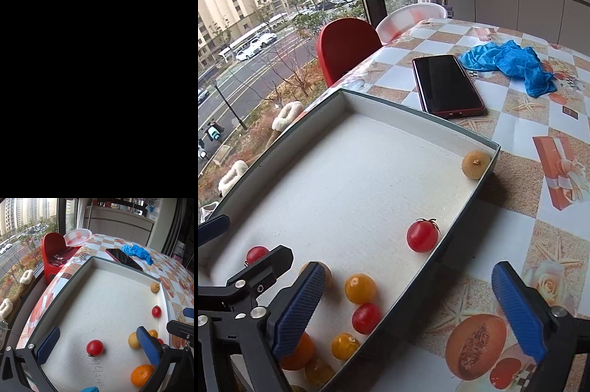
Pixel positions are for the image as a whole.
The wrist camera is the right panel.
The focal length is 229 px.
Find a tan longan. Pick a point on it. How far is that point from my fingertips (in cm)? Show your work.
Where the fingertips would meet: pixel (410, 266), depth ~ 12.9 cm
Tan longan: pixel (475, 164), depth ~ 18.5 cm
Ahead = object depth - fingertip depth = 18.5 - 12.9 = 5.6 cm
Right of the fingertips ~ 5.6 cm
Down from the fingertips ~ -6.8 cm
Straight-line distance = sqrt(ahead**2 + right**2 + down**2) = sqrt(5.6**2 + 5.6**2 + (-6.8)**2) = 10.4 cm
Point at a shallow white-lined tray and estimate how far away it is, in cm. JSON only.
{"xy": [347, 180], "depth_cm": 22.0}
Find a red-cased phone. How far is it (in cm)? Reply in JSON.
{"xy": [449, 85], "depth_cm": 27.4}
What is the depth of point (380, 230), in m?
0.19
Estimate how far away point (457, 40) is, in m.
0.38
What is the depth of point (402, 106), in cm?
22.1
